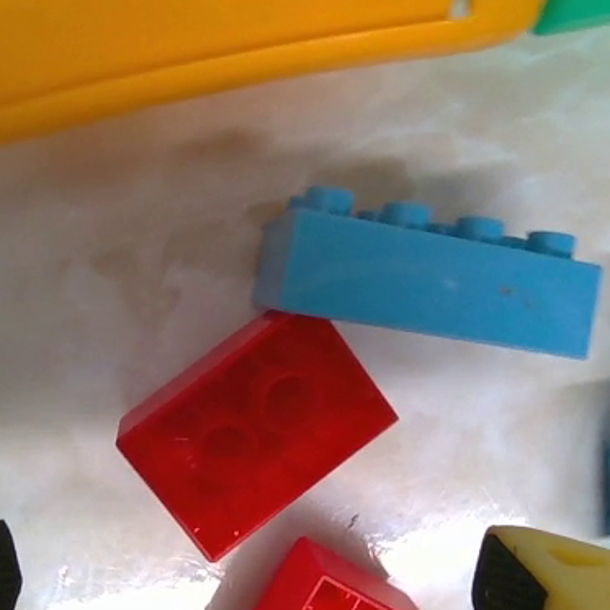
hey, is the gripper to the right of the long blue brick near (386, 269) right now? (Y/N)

N

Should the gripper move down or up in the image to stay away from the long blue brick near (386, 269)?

down

